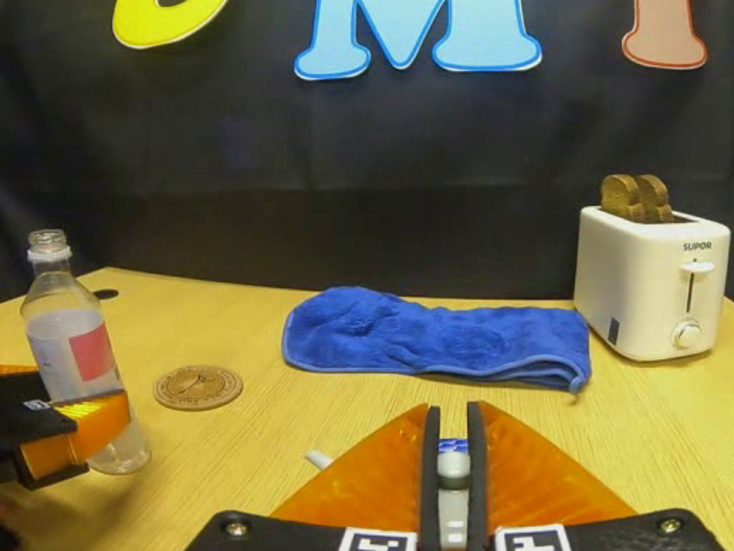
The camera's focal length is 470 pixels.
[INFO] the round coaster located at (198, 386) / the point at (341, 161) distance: 41 centimeters
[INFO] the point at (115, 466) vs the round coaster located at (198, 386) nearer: the point at (115, 466)
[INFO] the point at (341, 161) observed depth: 64 centimeters
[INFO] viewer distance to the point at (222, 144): 68 centimeters
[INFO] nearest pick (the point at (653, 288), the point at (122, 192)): the point at (653, 288)
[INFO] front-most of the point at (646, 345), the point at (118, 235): the point at (646, 345)
